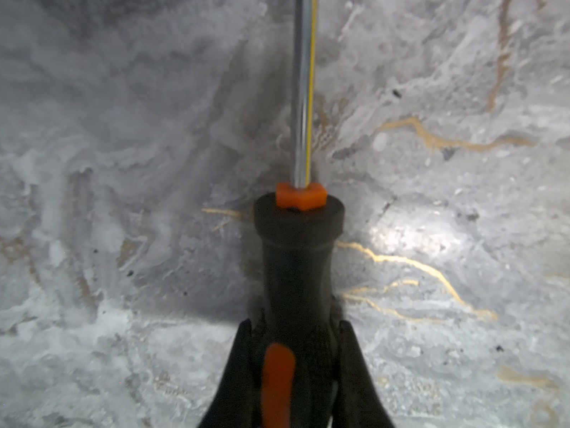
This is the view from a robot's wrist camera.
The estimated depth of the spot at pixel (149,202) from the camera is 8.6 centimetres.
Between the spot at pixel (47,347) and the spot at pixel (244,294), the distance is 9.9 centimetres.
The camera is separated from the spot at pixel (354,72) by 6.4 centimetres.
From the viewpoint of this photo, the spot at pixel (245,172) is 7.8 centimetres away.
